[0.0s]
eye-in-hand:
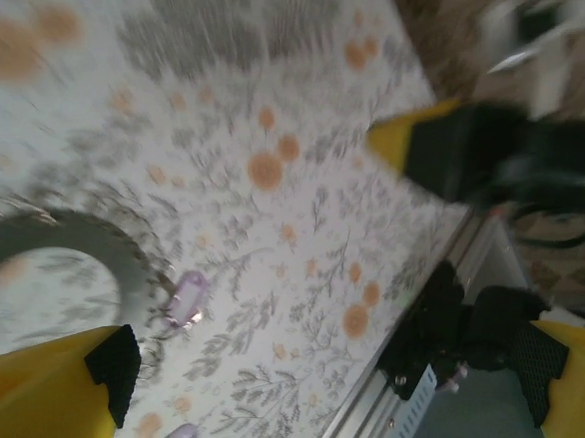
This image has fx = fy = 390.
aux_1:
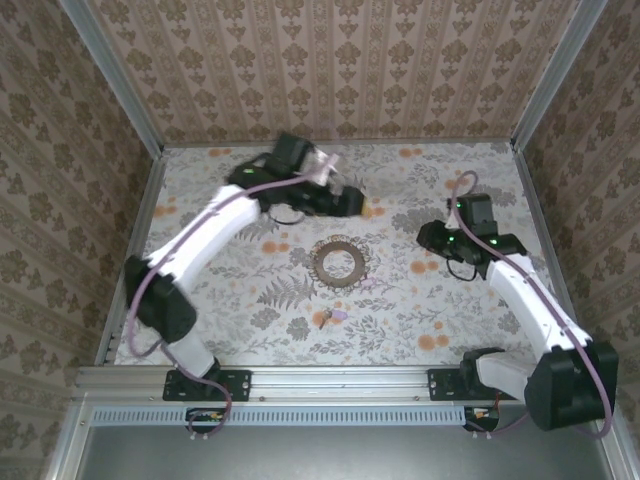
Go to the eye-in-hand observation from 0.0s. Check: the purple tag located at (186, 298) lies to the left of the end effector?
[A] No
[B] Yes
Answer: B
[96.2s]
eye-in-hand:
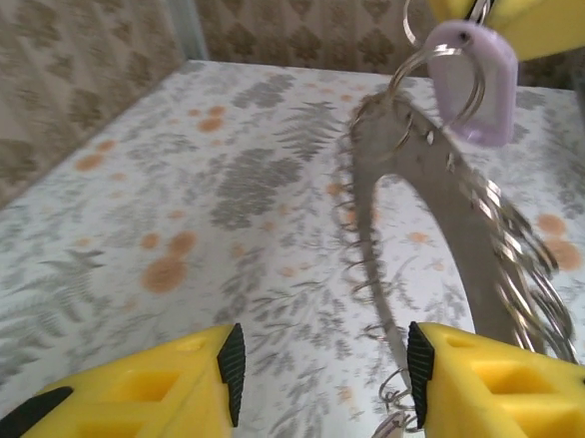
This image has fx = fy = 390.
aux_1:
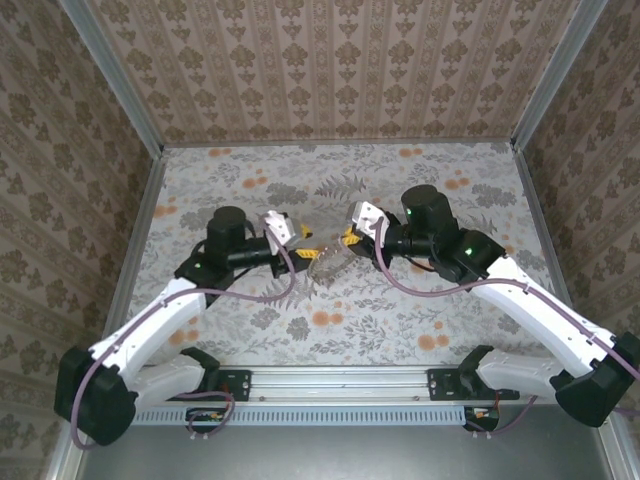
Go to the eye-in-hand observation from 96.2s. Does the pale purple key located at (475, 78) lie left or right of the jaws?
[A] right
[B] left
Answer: A
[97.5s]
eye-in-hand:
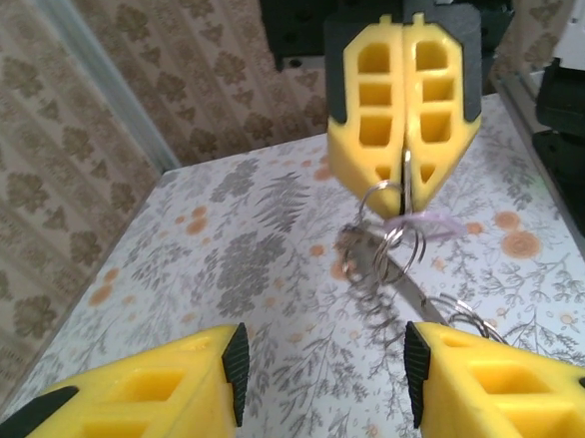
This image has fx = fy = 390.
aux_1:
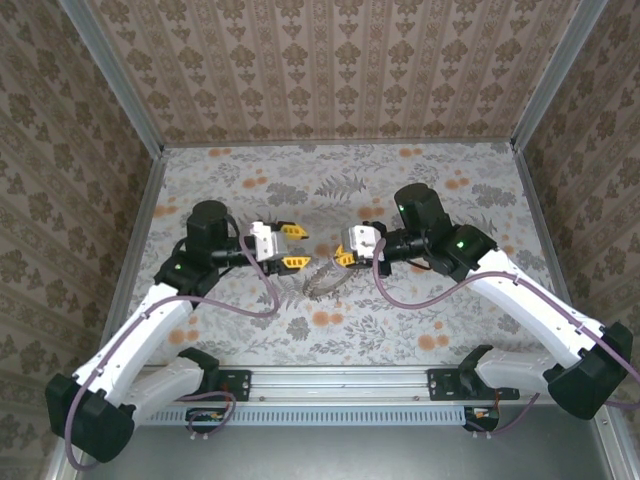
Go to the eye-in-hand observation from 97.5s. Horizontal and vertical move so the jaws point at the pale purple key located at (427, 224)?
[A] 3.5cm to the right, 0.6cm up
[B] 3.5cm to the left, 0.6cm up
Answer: A
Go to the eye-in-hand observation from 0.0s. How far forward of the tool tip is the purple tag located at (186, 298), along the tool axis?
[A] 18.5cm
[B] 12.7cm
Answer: A
